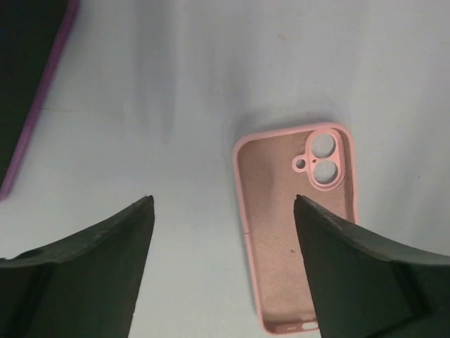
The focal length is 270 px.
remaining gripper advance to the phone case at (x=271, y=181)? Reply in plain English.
The along-axis distance from the fingertips to the phone case at (x=271, y=181) works out to 2.8 cm.
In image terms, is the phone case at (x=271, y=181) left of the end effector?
No
